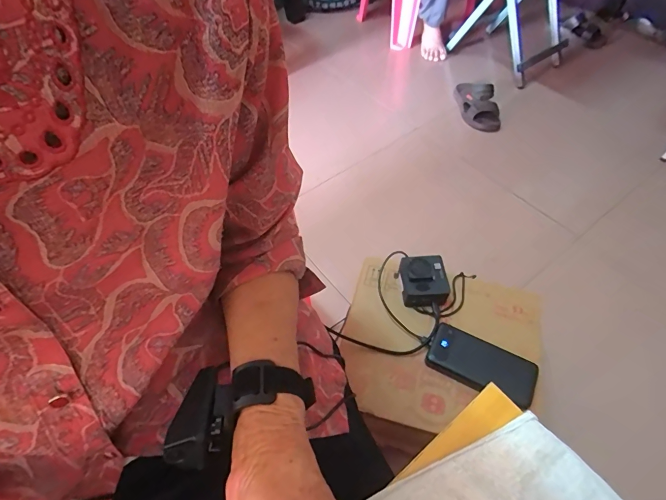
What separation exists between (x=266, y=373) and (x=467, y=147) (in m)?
1.254

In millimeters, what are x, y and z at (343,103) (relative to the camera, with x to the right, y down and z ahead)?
(52, -722, 1853)

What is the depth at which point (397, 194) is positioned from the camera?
1735 millimetres

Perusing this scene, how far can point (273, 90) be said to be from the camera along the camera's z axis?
0.864 ft

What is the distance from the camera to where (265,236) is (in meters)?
0.339

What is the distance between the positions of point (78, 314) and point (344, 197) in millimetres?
1730

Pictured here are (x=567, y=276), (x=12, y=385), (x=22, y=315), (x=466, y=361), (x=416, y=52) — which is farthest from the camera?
(x=416, y=52)

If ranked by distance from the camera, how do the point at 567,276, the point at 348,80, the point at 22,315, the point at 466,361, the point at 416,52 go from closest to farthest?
the point at 22,315 → the point at 466,361 → the point at 567,276 → the point at 416,52 → the point at 348,80

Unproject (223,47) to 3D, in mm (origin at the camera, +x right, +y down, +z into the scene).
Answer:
(-55, -101, 189)

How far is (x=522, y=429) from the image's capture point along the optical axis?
0.945 ft

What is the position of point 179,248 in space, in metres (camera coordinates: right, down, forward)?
(-0.105, -0.001, 0.257)

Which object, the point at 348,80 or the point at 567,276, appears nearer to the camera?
the point at 567,276

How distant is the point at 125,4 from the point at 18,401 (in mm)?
240

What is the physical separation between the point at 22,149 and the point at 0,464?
0.258 m

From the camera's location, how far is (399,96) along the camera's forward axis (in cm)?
164.0

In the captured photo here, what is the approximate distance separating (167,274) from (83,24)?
15.6 cm

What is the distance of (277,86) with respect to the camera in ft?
0.860

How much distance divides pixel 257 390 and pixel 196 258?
3.95 inches

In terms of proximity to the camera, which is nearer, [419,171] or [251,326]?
[251,326]

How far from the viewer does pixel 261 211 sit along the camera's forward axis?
30.6 cm

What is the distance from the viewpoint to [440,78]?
1502mm

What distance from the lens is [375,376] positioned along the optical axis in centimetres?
58.6
